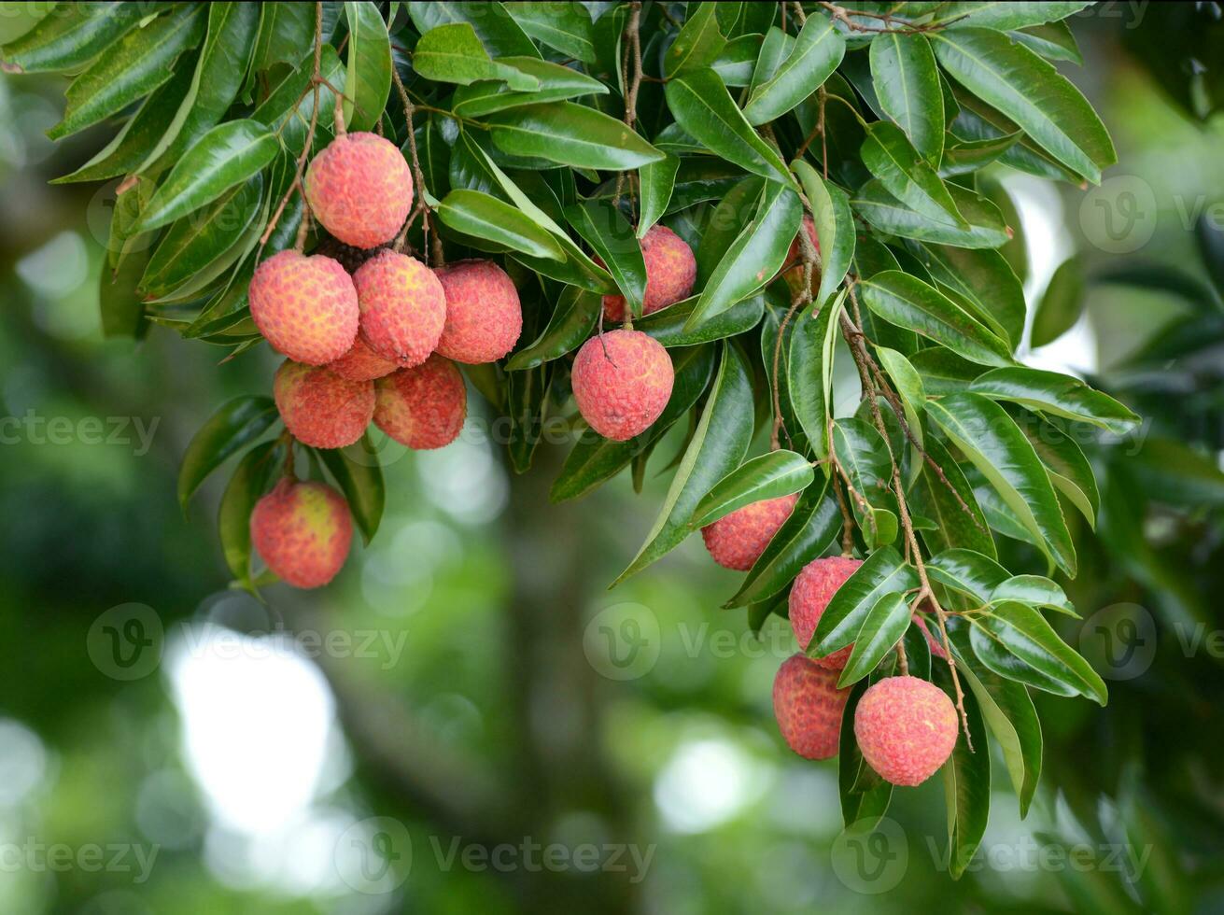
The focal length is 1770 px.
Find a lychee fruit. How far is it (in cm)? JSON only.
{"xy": [360, 189], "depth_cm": 50.4}
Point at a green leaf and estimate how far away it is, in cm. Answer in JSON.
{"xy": [703, 457], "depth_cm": 55.9}
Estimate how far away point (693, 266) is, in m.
0.570
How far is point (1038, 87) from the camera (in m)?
0.576
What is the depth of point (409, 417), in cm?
59.2
